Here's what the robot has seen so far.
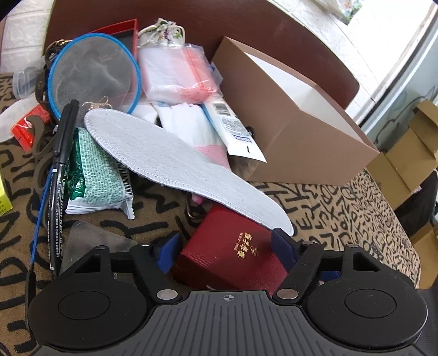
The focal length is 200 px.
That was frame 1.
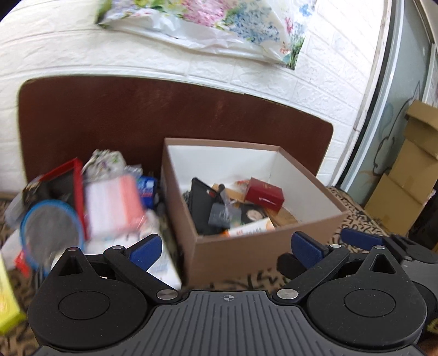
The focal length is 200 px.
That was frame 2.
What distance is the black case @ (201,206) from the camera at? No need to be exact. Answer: 37 centimetres
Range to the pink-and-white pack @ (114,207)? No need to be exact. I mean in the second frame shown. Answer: 26 centimetres
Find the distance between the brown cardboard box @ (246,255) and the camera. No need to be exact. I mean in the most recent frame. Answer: 26 centimetres
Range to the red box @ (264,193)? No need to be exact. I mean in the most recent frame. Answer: 43 centimetres
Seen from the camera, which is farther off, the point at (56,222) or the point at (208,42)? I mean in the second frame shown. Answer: The point at (208,42)
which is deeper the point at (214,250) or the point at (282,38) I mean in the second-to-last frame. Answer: The point at (282,38)
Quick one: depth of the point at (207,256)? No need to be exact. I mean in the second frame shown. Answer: 23 centimetres
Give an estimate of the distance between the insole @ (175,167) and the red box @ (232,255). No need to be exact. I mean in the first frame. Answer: 8 centimetres
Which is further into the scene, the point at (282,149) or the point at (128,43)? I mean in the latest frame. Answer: The point at (282,149)
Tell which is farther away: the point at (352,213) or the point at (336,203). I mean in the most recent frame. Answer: The point at (352,213)
